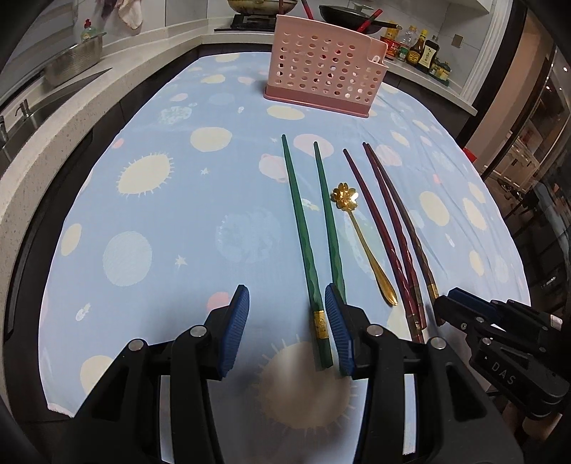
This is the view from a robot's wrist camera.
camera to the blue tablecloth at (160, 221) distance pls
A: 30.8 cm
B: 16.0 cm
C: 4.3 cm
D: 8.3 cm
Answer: B
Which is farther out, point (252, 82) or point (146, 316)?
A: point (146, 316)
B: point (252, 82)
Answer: B
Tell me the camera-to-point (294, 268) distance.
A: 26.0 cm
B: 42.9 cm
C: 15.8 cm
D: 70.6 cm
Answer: C
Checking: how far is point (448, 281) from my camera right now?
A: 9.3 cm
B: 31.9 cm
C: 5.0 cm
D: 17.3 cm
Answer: D
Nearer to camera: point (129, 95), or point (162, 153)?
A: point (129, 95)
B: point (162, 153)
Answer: B
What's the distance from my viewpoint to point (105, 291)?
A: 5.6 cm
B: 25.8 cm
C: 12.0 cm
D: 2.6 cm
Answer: C
